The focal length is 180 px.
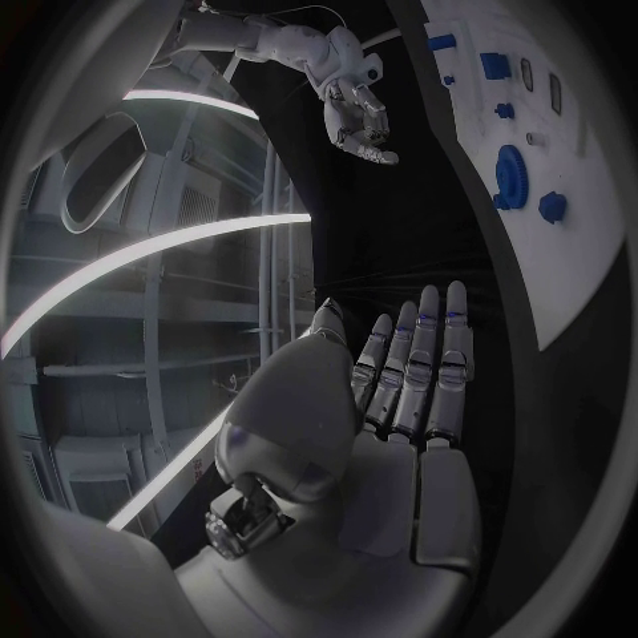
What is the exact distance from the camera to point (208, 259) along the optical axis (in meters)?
1.905

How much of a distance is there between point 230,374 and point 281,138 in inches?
81.50

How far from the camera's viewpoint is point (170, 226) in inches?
63.65

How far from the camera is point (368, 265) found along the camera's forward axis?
47.12 inches

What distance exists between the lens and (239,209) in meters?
2.490

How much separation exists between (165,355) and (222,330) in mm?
724

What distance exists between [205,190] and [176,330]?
1586 millimetres

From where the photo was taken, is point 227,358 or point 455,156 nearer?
point 455,156

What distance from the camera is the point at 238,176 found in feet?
8.075

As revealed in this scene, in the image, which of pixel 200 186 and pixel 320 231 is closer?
pixel 320 231

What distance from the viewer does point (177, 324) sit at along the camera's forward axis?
1599mm

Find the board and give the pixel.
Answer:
(573,266)

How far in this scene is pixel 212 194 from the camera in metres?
2.079

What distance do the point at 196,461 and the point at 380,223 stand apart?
2.527 m

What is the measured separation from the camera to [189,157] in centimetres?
171.1

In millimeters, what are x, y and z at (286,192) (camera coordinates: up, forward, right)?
(1731, 2768, -608)

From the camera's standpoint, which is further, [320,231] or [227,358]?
[227,358]

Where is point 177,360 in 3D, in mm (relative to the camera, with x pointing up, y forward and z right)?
(-355, 1584, -1565)
